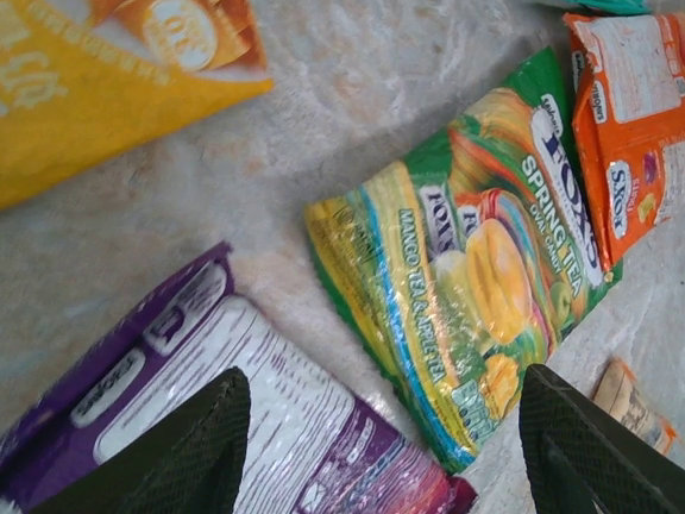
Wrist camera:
If the robot clears objects from right to left in the image, which does it pick first, the yellow-orange packet at pixel [646, 121] or the glossy purple plastic snack packet at pixel [324, 455]?
Options: the yellow-orange packet | the glossy purple plastic snack packet
the yellow-orange packet
For which would a laser rangefinder at the camera measure a shorter light flight time: the yellow-orange packet at pixel [646, 121] or the glossy purple plastic snack packet at pixel [324, 455]?
Options: the glossy purple plastic snack packet | the yellow-orange packet
the glossy purple plastic snack packet
Which side of the yellow-orange packet at pixel [646, 121] do I put my fingers on to slide it closer to the gripper, right or left, in the camera view?
Options: right | left
right
If a photographer sorted just the glossy purple plastic snack packet at pixel [324, 455] and the yellow-orange packet at pixel [646, 121] into near and far layers, would the yellow-orange packet at pixel [646, 121] go in the foreground or the background?
Options: the background | the foreground
the background
